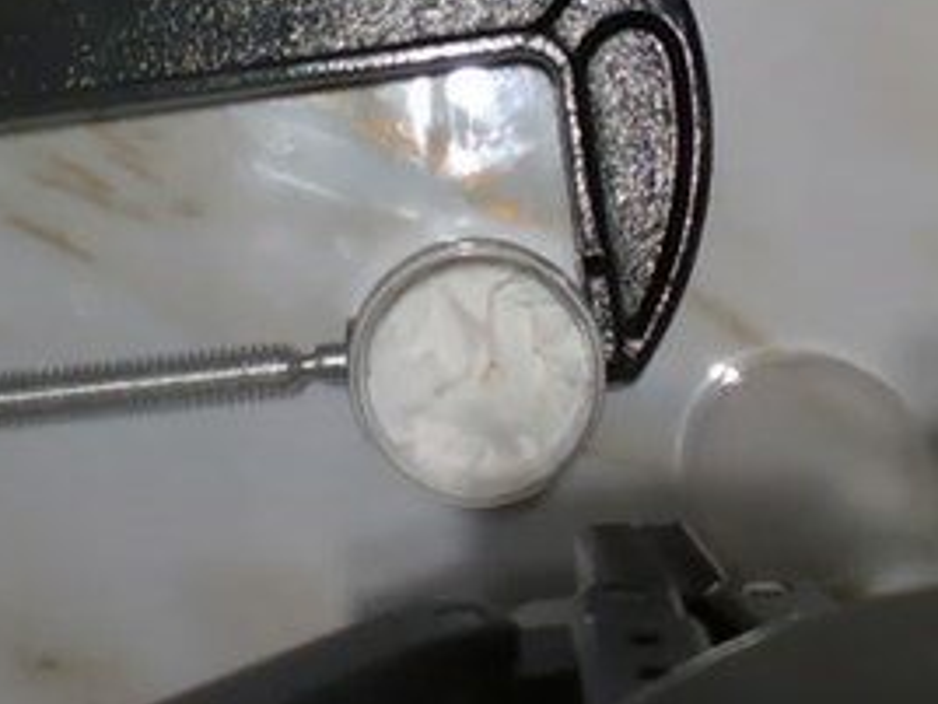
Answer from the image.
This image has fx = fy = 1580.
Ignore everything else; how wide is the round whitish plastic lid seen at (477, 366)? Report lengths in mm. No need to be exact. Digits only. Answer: 65
